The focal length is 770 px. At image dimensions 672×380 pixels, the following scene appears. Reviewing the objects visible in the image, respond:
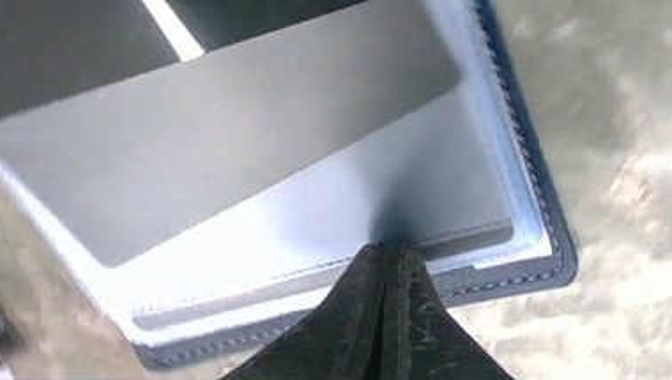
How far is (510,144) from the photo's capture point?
0.14m

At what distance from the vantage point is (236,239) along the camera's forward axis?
16.1cm

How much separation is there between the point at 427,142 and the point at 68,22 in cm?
6.8

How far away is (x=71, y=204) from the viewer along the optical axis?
164 millimetres

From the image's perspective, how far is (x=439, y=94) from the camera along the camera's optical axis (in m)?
0.14

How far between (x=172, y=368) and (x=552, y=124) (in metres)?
0.11

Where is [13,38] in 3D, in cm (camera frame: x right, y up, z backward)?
(-5.9, 2.8, -14.7)

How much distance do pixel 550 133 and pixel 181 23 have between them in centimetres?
6.9

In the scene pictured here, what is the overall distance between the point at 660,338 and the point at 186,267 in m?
0.10

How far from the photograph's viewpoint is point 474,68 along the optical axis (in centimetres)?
13.3

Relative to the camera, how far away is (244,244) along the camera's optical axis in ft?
0.53

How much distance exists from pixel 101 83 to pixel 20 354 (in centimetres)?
9.6

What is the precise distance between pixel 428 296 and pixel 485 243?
42mm

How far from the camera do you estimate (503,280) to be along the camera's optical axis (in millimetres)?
157

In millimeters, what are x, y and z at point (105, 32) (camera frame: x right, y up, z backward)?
(-41, 28, -141)

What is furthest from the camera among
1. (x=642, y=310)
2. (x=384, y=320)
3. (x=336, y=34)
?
(x=642, y=310)

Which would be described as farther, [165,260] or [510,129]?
[165,260]

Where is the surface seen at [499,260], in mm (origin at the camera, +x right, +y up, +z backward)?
(34, -14, -154)

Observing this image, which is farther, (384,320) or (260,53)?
(260,53)

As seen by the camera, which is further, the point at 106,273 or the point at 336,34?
the point at 106,273

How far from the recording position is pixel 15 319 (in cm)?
20.2

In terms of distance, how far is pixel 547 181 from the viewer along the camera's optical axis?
14.4cm

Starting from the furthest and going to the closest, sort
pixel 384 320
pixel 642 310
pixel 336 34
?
1. pixel 642 310
2. pixel 336 34
3. pixel 384 320
